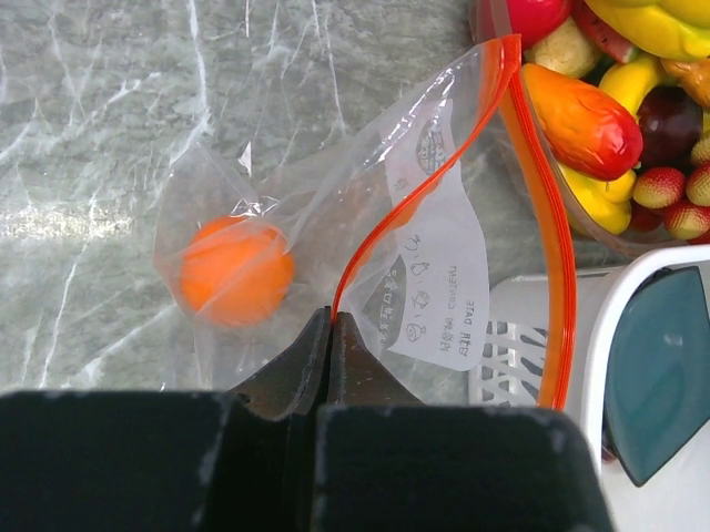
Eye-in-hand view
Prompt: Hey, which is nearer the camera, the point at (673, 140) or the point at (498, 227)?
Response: the point at (673, 140)

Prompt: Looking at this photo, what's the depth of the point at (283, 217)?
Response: approx. 353mm

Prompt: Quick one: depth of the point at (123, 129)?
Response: approx. 304mm

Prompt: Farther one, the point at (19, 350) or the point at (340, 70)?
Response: the point at (340, 70)

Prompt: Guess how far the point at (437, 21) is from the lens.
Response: approx. 411mm

